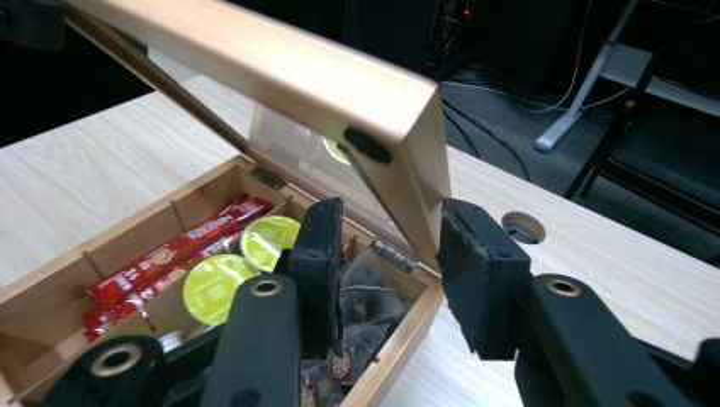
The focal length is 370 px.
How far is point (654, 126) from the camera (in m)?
1.024
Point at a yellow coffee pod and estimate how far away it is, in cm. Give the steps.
Location: (213, 280)
Opposite edges: (194, 315), (236, 255)
Size in pixels = √((236 − 194)² + (315 − 255)²) = 73 px
True size ≈ 5.0 cm
Depth = focal length × true size / size in pixels = 370 × 5.0 / 73 = 25.3 cm
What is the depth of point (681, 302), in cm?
36.4
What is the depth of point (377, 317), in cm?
26.6
